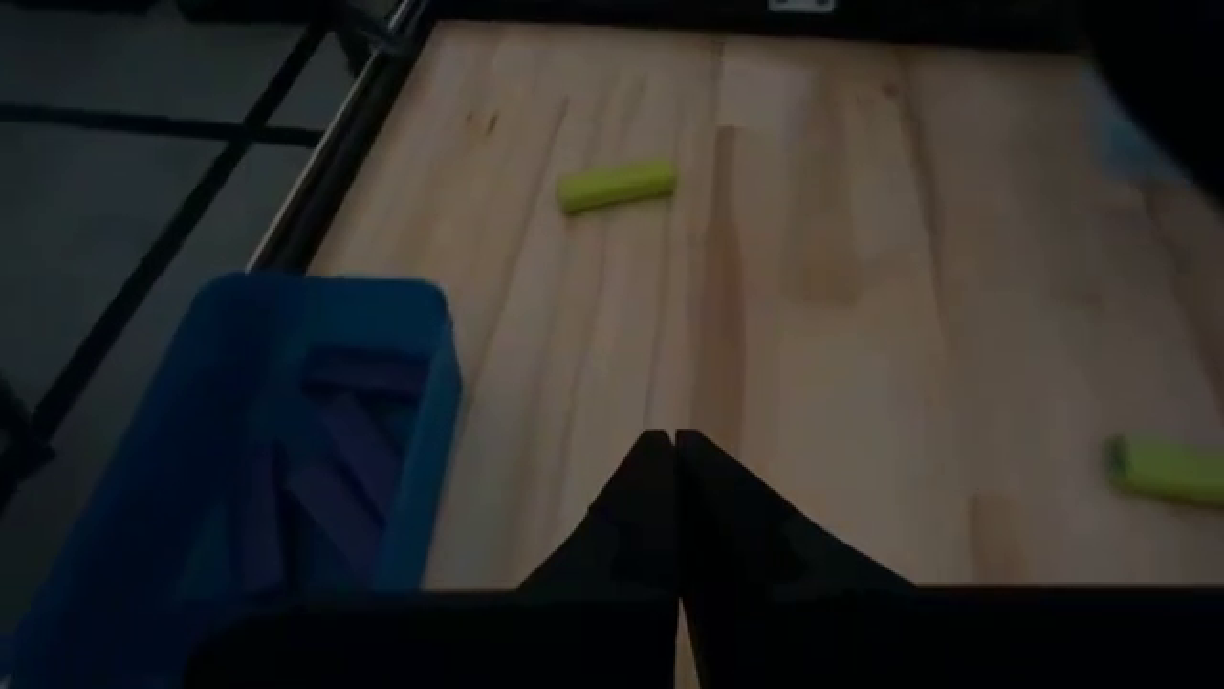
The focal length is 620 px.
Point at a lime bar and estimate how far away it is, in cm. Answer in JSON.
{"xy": [614, 184], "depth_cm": 40.0}
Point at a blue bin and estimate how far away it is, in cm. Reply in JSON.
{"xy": [138, 594], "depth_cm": 26.7}
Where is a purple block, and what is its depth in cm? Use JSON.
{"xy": [333, 508], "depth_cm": 29.3}
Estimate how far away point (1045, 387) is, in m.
0.329
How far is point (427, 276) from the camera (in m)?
0.382
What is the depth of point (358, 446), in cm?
30.8
